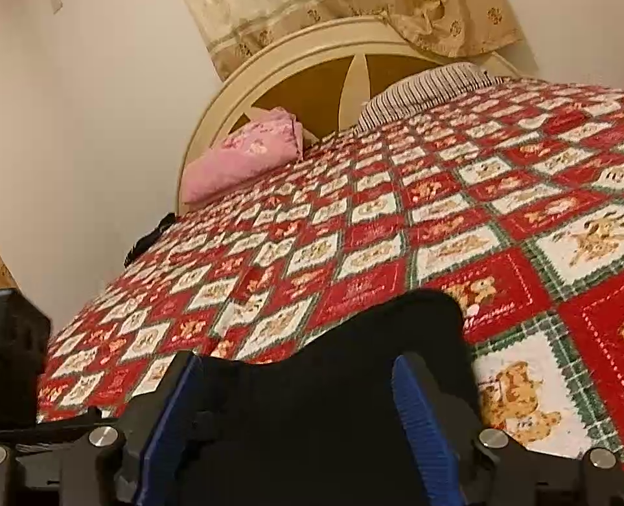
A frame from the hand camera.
1. Can you see a pink pillow? Write 1 for yes and 0 for no.
1
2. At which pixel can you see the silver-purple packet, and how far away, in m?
no silver-purple packet in view
3. In this picture, how far from the camera is the round headboard near [343, 67], in m? Round it.
1.8m
4. Is it point [581, 148] or point [55, 473] that's closer to the camera?
point [55, 473]
5. Compute the depth of the striped pillow in camera coordinates. [m] Round it.
1.5m
